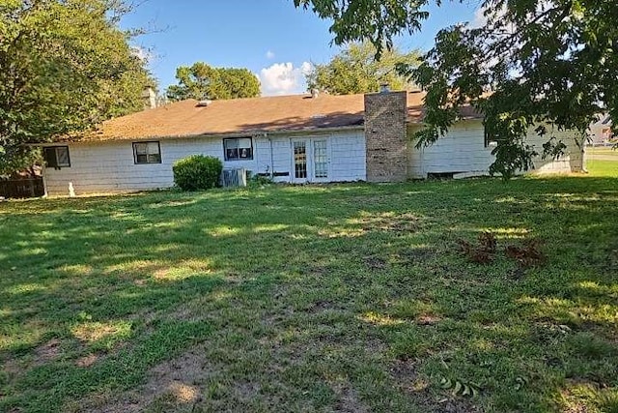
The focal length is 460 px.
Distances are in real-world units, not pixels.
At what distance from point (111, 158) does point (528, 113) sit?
55.4ft

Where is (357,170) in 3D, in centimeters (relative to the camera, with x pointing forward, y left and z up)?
(1761, -187, 137)

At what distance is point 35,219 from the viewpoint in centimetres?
1111

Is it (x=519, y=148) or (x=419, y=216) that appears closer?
(x=519, y=148)

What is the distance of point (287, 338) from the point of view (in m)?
3.71

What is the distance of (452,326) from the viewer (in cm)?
379

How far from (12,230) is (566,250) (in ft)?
32.5

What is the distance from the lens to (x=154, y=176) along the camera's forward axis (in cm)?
1912

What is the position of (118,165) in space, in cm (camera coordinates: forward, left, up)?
(1923, 798, 170)

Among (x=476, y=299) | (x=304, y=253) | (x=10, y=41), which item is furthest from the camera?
(x=10, y=41)

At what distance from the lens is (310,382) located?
302 centimetres

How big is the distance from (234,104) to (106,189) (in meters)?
7.01

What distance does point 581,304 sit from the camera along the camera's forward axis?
4.11m

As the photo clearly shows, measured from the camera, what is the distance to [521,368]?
3.05m

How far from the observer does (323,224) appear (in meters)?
8.58

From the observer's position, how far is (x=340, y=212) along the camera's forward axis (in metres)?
9.96

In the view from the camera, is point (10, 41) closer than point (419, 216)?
No

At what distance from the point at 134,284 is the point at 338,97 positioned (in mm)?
17443

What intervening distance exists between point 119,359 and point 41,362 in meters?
0.62

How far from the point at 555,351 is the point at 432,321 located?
0.96 m

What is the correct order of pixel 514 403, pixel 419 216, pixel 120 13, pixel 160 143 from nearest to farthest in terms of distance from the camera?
pixel 514 403
pixel 419 216
pixel 120 13
pixel 160 143

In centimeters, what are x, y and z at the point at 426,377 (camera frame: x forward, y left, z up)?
(302, -77, -112)

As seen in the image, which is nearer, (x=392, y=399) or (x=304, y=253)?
(x=392, y=399)
